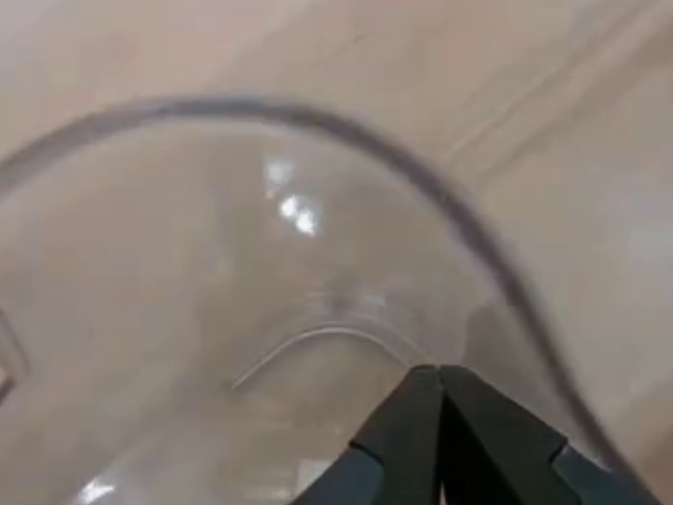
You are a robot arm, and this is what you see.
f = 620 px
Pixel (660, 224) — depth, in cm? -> 15.5 cm, roughly.
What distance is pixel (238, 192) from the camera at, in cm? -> About 17.2 cm from the camera.
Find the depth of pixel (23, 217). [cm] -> I'd estimate 17.9 cm.
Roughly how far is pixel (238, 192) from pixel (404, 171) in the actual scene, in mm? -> Roughly 45 mm.
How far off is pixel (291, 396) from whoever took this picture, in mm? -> Around 161 mm.
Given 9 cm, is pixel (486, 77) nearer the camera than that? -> No.
